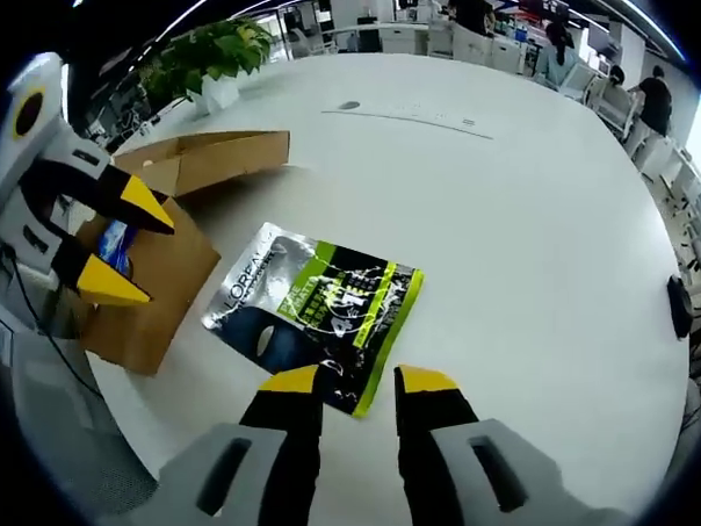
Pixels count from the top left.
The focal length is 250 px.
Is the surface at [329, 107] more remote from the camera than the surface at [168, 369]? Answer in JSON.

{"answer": true}

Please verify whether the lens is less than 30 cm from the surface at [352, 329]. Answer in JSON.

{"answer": true}

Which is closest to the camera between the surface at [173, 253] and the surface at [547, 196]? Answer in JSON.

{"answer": "surface at [173, 253]"}

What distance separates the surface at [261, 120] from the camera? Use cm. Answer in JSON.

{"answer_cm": 40.4}

